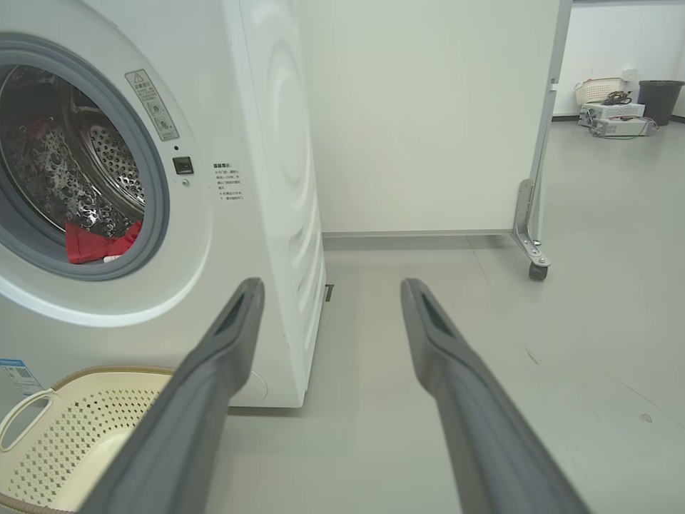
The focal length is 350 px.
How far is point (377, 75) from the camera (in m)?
0.861
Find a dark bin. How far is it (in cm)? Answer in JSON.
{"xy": [661, 101], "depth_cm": 209.5}
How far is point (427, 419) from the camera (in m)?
0.601
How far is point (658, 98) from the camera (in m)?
2.095
